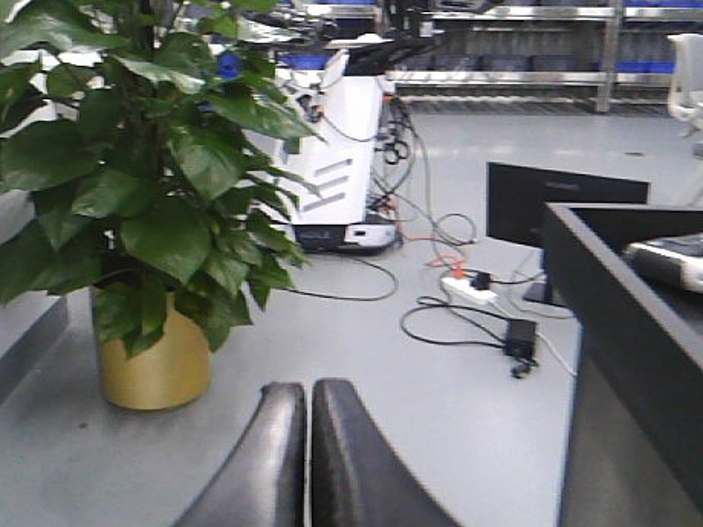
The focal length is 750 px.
[request] how far away is point x=584, y=520 from the camera in this shot
Measure in feet.
[reply] about 3.5 ft
[request] how far away is point x=680, y=466 from the camera in this shot
Measure in feet.
[reply] about 2.2 ft
[request] how far away is point x=531, y=478 from the camera in this shot
Measure in feet.
[reply] about 5.6 ft
[request] how far away is point x=324, y=231 from the camera in this shot
Measure in feet.
[reply] about 9.9 ft
[request] how far away is point x=469, y=376 from the camera in this shot
Measure in feet.
[reply] about 7.0 ft
[request] how far away is point x=315, y=239 from the camera in this shot
Measure in feet.
[reply] about 9.9 ft
[request] Say how far point x=469, y=376 is from point x=324, y=231. Measure in feet.
[reply] about 3.5 ft
